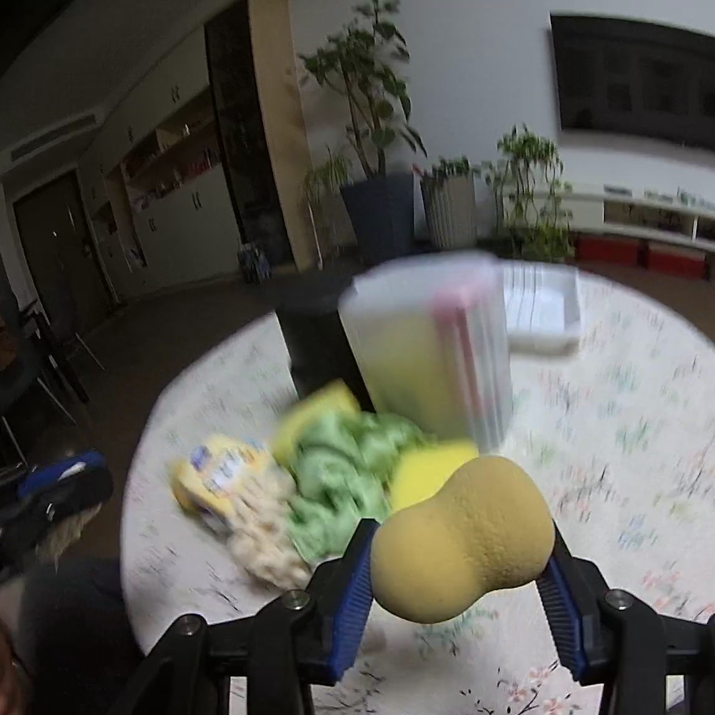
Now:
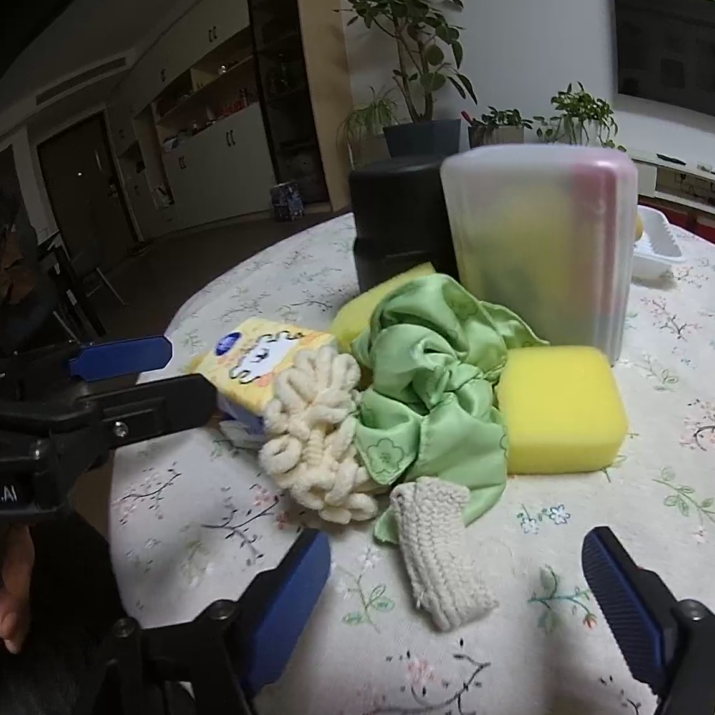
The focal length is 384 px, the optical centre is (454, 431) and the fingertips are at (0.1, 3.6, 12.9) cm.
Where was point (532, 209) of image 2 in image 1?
[405, 341]
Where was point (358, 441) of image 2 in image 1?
[291, 534]
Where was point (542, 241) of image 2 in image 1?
[416, 365]
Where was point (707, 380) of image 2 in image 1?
[586, 447]
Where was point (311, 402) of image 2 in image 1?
[258, 512]
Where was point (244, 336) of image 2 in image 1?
[212, 453]
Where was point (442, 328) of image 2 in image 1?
[342, 451]
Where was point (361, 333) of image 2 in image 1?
[290, 452]
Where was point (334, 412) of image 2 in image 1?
[272, 519]
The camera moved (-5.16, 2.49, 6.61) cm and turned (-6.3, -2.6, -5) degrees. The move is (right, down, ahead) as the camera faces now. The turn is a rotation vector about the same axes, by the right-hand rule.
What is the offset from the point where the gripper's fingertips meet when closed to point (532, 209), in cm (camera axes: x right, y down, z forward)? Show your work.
In image 1: (405, 341)
Lens distortion: too large to triangulate
Estimated depth ≈ 16.0 cm
Right of the camera ≈ 3.7 cm
Down from the camera ≈ -10.7 cm
Offset = (right, down, depth) − fingertips = (3.7, -10.7, 16.0) − (0.1, 3.6, 12.9) = (3.6, -14.3, 3.1) cm
Is that point where the fingertips would close? no
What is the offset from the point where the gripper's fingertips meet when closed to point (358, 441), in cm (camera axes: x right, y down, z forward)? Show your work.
In image 1: (291, 534)
Lens distortion: too large to triangulate
Estimated depth ≈ 14.2 cm
Right of the camera = (x − centre x) × depth / focal length = (358 − 454) × 14.2 / 384 = -3.5 cm
Down from the camera = (y − centre y) × depth / focal length = (441 − 431) × 14.2 / 384 = 0.4 cm
Offset = (right, down, depth) − fingertips = (-3.5, 0.4, 14.2) − (0.1, 3.6, 12.9) = (-3.6, -3.2, 1.3) cm
Is that point where the fingertips would close? no
